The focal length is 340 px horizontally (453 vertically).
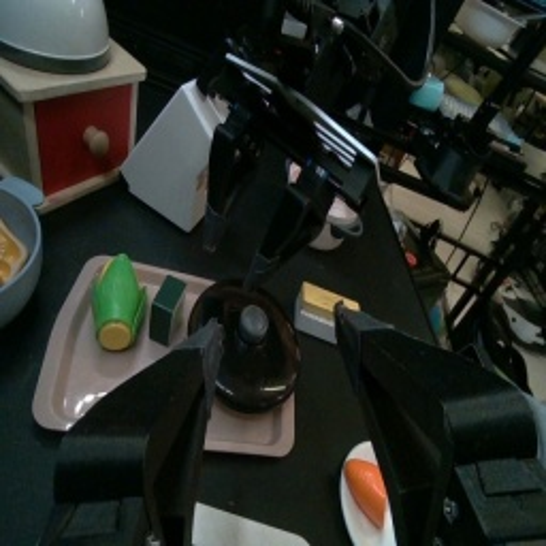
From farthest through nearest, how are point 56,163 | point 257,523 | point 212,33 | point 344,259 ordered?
point 212,33 > point 344,259 > point 56,163 > point 257,523

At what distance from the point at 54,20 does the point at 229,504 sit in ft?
1.273

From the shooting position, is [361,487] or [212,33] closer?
[361,487]

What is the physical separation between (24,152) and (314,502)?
0.400 metres

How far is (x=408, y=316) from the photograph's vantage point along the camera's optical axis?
0.509 m

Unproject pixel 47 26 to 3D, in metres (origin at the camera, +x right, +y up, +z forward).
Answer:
(-0.227, 0.188, 0.333)

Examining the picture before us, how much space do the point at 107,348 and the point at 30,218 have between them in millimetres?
115

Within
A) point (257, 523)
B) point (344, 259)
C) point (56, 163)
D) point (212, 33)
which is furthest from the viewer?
point (212, 33)

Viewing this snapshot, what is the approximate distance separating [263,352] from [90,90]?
0.977ft

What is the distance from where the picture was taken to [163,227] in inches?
17.19

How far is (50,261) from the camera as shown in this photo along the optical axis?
34.9 centimetres

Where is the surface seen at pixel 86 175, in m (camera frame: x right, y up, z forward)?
(-0.237, 0.094, 0.419)

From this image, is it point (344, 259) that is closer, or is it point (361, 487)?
point (361, 487)

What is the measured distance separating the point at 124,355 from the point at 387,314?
358 mm

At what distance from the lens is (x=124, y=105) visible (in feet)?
1.389

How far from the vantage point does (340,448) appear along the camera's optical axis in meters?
0.341

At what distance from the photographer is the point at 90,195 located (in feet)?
1.388

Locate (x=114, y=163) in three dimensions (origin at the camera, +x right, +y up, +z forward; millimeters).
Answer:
(-214, 113, 445)

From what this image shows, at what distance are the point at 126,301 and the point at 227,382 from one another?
107 millimetres

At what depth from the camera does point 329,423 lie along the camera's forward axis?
355 millimetres

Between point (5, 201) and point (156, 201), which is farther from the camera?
point (156, 201)

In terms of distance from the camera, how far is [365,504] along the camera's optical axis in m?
0.287

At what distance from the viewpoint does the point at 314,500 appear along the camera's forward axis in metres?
0.305
